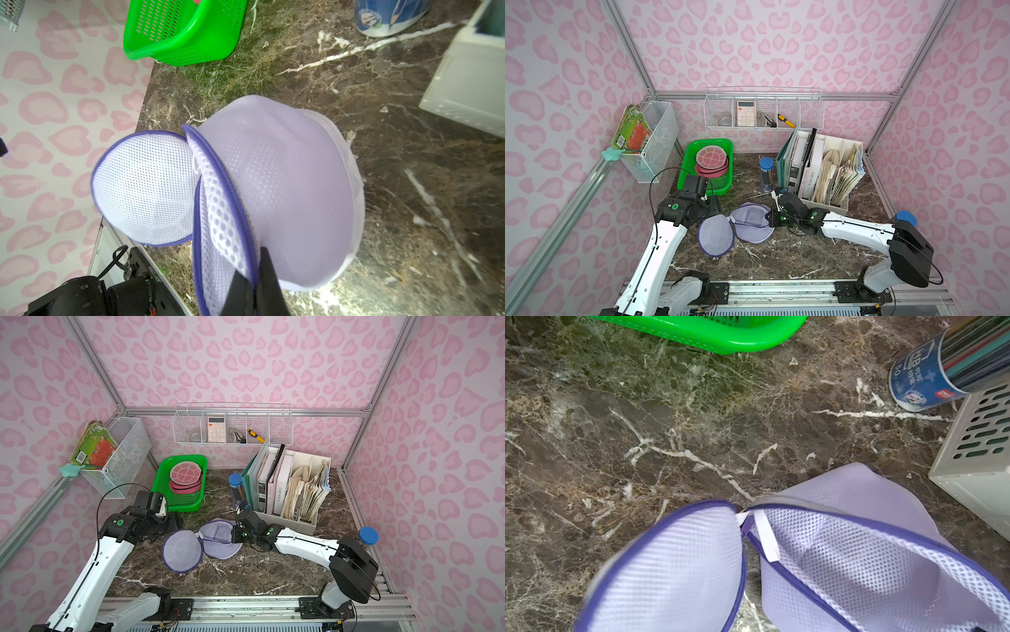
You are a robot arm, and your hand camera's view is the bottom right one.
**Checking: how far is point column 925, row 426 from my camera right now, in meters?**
0.385

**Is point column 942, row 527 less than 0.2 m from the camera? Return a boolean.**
false

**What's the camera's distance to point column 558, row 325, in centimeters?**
27.7

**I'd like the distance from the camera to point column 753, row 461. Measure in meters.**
0.322

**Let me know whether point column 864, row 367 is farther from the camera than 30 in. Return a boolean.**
false

